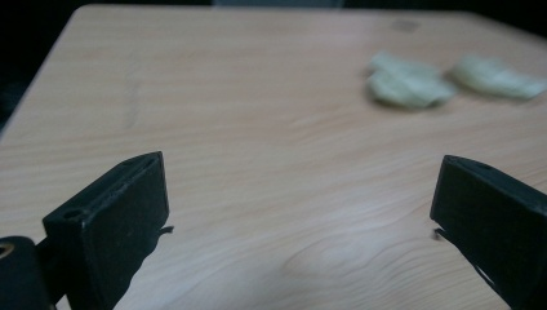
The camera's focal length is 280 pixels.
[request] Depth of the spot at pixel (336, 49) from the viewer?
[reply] 38.9 cm.
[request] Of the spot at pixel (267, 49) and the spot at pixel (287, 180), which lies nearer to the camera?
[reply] The spot at pixel (287, 180).
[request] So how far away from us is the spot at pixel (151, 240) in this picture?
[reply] 7.9 cm.
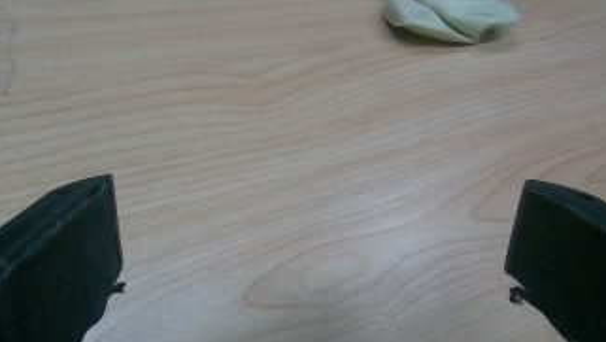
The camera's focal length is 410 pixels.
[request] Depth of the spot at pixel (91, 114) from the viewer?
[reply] 18.4 cm.
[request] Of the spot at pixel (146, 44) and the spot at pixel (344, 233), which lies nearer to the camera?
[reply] The spot at pixel (344, 233).
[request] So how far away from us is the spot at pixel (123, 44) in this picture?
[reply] 22.9 cm.
